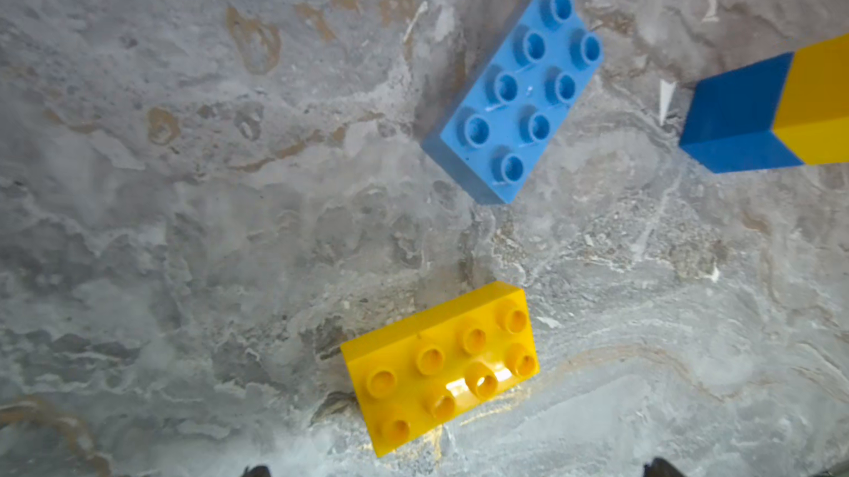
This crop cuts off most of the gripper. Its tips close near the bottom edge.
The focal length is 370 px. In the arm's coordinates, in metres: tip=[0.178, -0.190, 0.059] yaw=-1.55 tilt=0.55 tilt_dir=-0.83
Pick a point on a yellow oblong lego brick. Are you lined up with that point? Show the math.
Yellow oblong lego brick: pixel (425, 367)
Where the gripper would land: (426, 428)
Error right in the image ≈ 0.000 m
Error up in the image ≈ 0.018 m
Image right, in the arm's axes = (cos(yaw), sin(yaw)) = (cos(-1.55), sin(-1.55)) = (0.021, -1.000)
Image up, in the arm's axes = (-sin(yaw), cos(yaw)) = (1.000, 0.021)
Move = error right * image right + error up * image up = 0.000 * (0.021, -1.000) + 0.018 * (1.000, 0.021) = (0.018, 0.000) m
New position = tip + move = (0.178, -0.190) + (0.018, 0.000) = (0.196, -0.190) m
Length of the move = sqrt(0.018^2 + 0.000^2) = 0.018 m
Lined up (within 0.02 m)? 0.018 < 0.02, so yes
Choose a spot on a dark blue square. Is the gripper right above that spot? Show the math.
Dark blue square: pixel (729, 138)
Where the gripper would land: (426, 428)
Error right in the image ≈ 0.136 m
Error up in the image ≈ 0.092 m
Image right, in the arm's axes = (cos(yaw), sin(yaw)) = (cos(-1.55), sin(-1.55)) = (0.021, -1.000)
Image up, in the arm's axes = (-sin(yaw), cos(yaw)) = (1.000, 0.021)
Move = error right * image right + error up * image up = 0.136 * (0.021, -1.000) + 0.092 * (1.000, 0.021) = (0.095, -0.134) m
New position = tip + move = (0.178, -0.190) + (0.095, -0.134) = (0.273, -0.324) m
Length of the move = sqrt(0.095^2 + (-0.134)^2) = 0.164 m
Lined up (within 0.02 m)? 0.164 >= 0.02, so no
